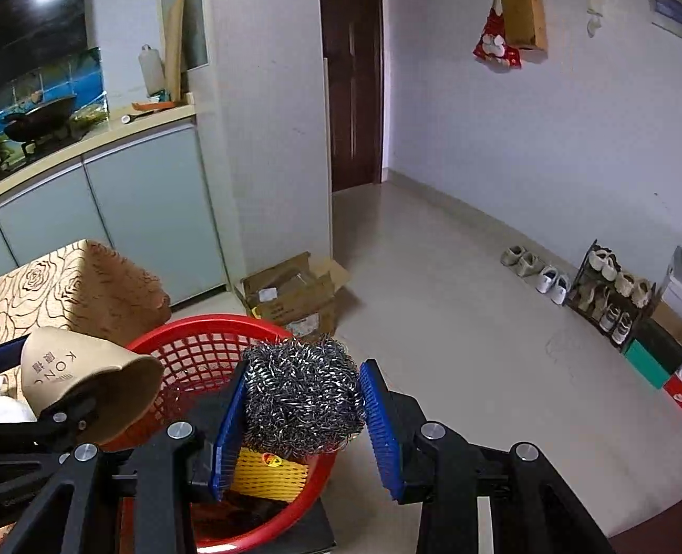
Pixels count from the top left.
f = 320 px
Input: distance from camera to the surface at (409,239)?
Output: 1.67 m
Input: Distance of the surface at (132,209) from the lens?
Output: 0.88 m
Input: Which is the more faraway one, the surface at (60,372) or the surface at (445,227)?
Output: the surface at (445,227)
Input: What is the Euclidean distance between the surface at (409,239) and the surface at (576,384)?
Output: 1.08 m
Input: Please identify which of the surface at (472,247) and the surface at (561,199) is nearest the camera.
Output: the surface at (561,199)
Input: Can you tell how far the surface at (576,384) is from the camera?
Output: 0.93 m
